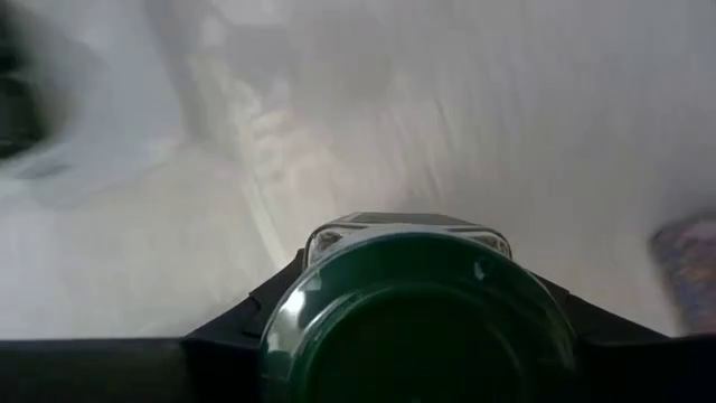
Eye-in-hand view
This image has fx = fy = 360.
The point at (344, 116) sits 8.3 in from the camera.
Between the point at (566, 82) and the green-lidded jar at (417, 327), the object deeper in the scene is the point at (566, 82).
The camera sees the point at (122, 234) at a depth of 8.9 in.
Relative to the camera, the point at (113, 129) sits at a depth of 9.0 in.
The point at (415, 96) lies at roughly 8.2 in from the camera.
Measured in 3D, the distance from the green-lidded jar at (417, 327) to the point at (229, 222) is 7.2 in.
